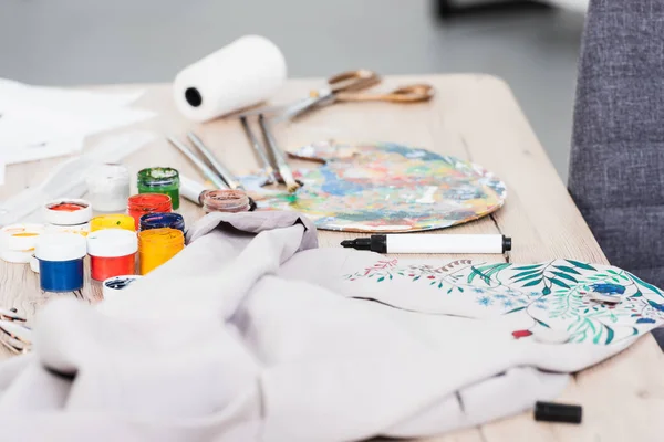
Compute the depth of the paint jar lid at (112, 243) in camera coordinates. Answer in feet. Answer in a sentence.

The paint jar lid at (112, 243) is at a depth of 4.1 ft.

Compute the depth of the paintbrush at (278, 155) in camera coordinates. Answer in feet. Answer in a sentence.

The paintbrush at (278, 155) is at a depth of 5.1 ft.

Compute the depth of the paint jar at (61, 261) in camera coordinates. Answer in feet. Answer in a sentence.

The paint jar at (61, 261) is at a depth of 4.1 ft.

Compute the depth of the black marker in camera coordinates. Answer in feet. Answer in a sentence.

The black marker is at a depth of 4.4 ft.

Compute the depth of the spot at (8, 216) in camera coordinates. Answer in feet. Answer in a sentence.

The spot at (8, 216) is at a depth of 4.6 ft.

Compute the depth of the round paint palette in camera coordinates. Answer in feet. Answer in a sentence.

The round paint palette is at a depth of 4.8 ft.

